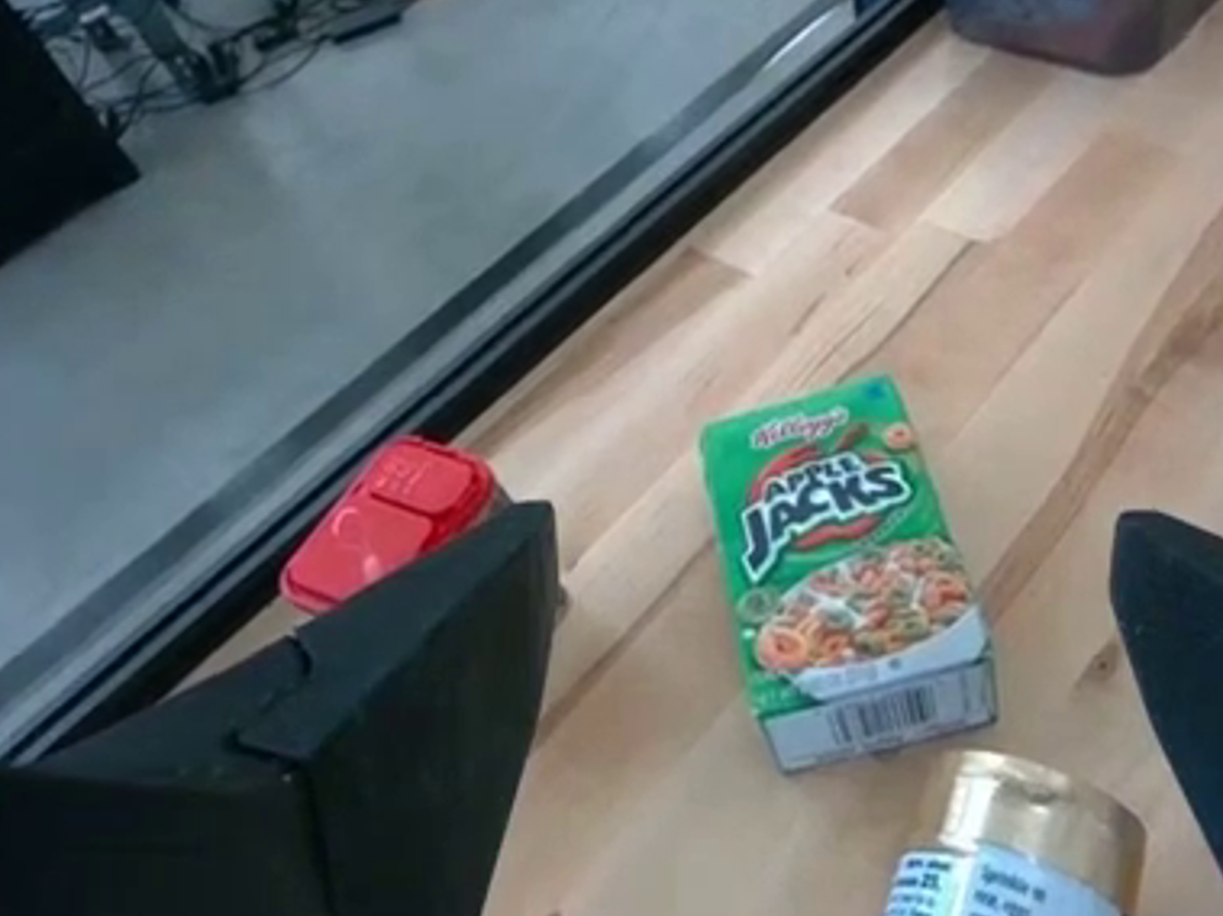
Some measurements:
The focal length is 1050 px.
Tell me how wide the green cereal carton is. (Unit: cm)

7.4 cm

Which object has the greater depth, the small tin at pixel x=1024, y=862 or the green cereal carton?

The green cereal carton

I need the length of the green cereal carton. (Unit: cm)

12.5 cm

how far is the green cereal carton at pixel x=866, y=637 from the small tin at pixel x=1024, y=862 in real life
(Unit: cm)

8.3 cm

